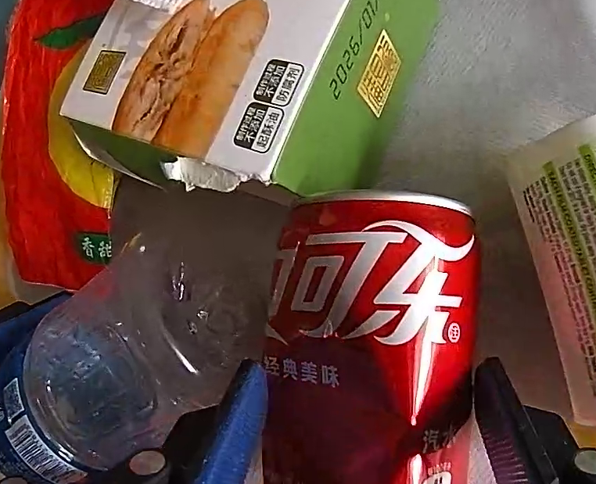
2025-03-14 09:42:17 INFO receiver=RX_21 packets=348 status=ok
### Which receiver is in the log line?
RX_21

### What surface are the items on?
They are on a pale grey surface.

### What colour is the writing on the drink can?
Silvery white

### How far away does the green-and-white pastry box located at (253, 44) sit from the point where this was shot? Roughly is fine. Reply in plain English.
Judging by eye, the green-and-white pastry box located at (253, 44) is 12 centimeters from the camera.

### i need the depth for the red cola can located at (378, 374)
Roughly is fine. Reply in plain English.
The camera sees the red cola can located at (378, 374) at a depth of 10 centimeters.

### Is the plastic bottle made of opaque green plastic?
No, the plastic bottle is clear and see-through.

